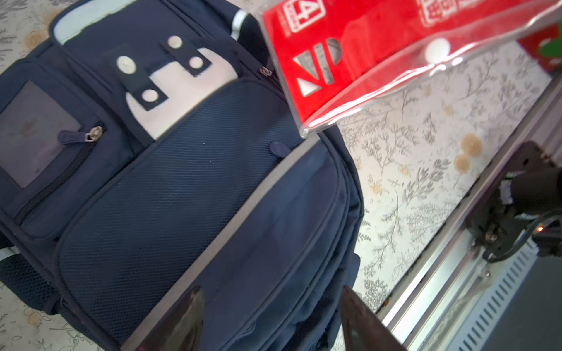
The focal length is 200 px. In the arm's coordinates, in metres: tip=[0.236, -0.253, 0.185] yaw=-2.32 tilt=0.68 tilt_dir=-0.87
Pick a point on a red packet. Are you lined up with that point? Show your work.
Red packet: at (352, 49)
Where the gripper would land if it went straight down: (263, 269)
Offset right in the image ≈ 0.049 m
Offset up in the image ≈ 0.131 m
Image right, in the arm's axes = (cos(yaw), sin(yaw)) = (cos(-2.32), sin(-2.32)) = (-0.681, -0.732)
Image up, in the arm's axes = (-sin(yaw), cos(yaw)) = (0.732, -0.681)
Move = offset right × image right + offset up × image up = 0.049 × (-0.681, -0.732) + 0.131 × (0.732, -0.681) = (0.063, -0.125) m
Goal = tip + move = (0.236, -0.253) + (0.063, -0.125) = (0.299, -0.378) m
Length of the move = √(0.063² + (-0.125)²) = 0.140 m
Lined up (within 0.02 m)? 0.140 ≥ 0.02, so no
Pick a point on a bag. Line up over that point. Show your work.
Bag: at (168, 190)
Where the gripper would land if it went straight down: (263, 269)
Offset right in the image ≈ -0.083 m
Offset up in the image ≈ 0.061 m
Image right, in the arm's axes = (cos(yaw), sin(yaw)) = (cos(-2.32), sin(-2.32)) = (-0.681, -0.732)
Image up, in the arm's axes = (-sin(yaw), cos(yaw)) = (0.732, -0.681)
Move = offset right × image right + offset up × image up = -0.083 × (-0.681, -0.732) + 0.061 × (0.732, -0.681) = (0.101, 0.019) m
Goal = tip + move = (0.236, -0.253) + (0.101, 0.019) = (0.337, -0.234) m
Length of the move = √(0.101² + 0.019²) = 0.103 m
Lined up before the move (within 0.02 m)? 0.103 ≥ 0.02, so no
